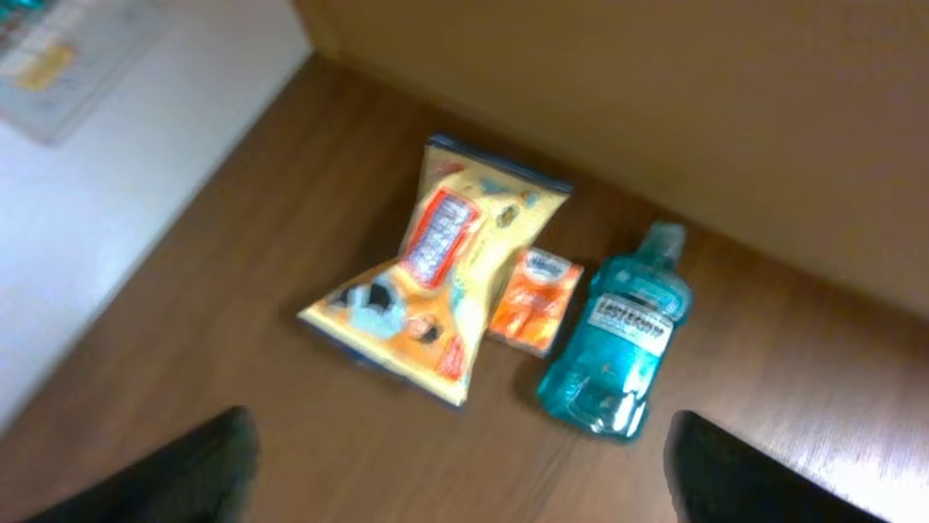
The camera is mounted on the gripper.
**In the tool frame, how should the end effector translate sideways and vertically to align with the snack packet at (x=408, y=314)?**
3.8 cm to the left and 10.1 cm down

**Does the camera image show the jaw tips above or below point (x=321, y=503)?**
above

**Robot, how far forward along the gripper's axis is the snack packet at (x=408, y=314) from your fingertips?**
around 21.4 cm

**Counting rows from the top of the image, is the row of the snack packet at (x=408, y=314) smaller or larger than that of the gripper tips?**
smaller

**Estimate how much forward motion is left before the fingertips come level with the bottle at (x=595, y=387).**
around 20.3 cm

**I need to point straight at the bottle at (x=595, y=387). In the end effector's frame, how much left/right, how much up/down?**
9.8 cm to the right and 15.6 cm down

